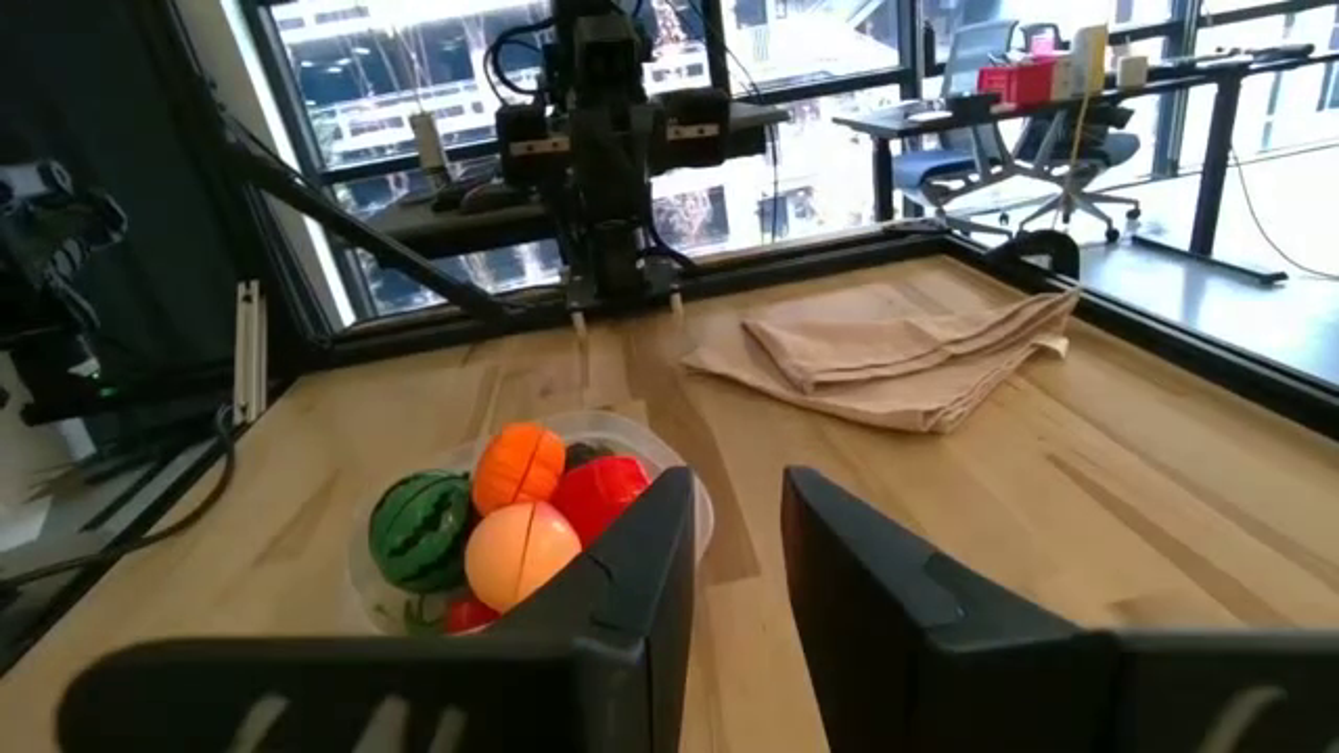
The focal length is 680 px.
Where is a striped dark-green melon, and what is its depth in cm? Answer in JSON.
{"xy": [421, 526], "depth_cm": 31.4}
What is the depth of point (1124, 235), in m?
3.422
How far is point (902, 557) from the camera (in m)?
0.073
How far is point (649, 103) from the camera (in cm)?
56.1
